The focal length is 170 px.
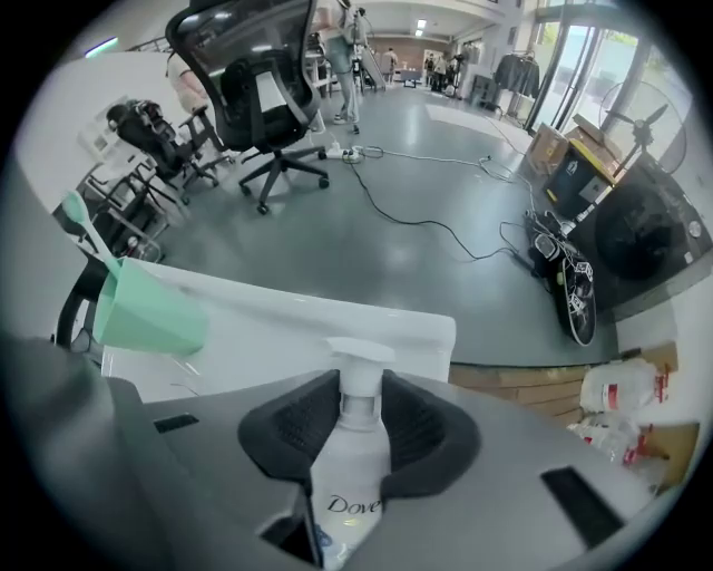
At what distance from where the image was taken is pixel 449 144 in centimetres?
118.4

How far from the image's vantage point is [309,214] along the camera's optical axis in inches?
33.49

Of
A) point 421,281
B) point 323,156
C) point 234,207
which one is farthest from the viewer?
point 323,156

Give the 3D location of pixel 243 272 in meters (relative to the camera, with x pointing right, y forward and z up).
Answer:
(-0.586, 0.732, 0.087)

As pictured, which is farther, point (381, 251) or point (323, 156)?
point (323, 156)

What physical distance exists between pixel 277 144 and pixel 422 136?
139.0cm

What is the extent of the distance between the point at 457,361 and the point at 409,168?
118.9 cm

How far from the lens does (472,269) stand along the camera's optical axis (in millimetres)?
697

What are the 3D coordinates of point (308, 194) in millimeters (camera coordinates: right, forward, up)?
(-329, 919, 580)

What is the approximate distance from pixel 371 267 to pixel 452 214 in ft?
1.886

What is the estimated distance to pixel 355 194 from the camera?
89.8 centimetres

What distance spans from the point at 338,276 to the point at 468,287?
56.6cm

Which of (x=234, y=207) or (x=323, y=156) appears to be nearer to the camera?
(x=234, y=207)

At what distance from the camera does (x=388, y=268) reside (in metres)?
0.709

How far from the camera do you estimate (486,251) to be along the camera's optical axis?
2.404 ft

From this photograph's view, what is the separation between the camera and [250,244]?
796 millimetres

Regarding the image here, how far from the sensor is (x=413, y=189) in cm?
91.0

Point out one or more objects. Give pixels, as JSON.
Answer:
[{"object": "white pump bottle", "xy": [353, 470]}]
